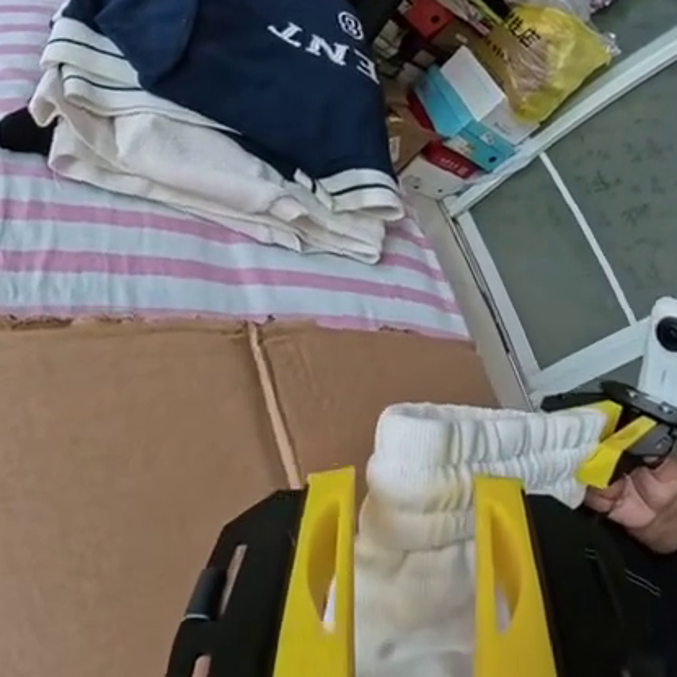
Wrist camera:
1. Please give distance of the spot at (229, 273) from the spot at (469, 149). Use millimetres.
2024 millimetres
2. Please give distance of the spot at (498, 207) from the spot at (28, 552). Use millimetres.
2543 millimetres
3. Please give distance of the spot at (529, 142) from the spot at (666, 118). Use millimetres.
683 millimetres
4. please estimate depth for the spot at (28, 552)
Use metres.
0.218 metres
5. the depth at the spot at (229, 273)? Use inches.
17.9 inches
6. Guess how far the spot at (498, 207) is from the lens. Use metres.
2.393 metres
